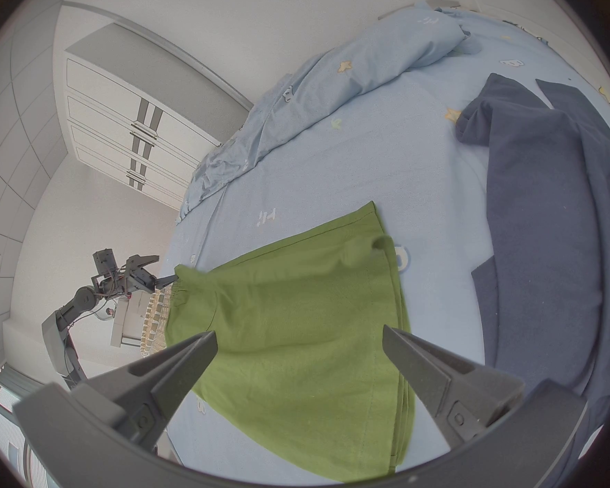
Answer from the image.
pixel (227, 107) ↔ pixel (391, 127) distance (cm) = 146.2
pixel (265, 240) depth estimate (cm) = 30.5
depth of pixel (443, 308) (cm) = 11.9
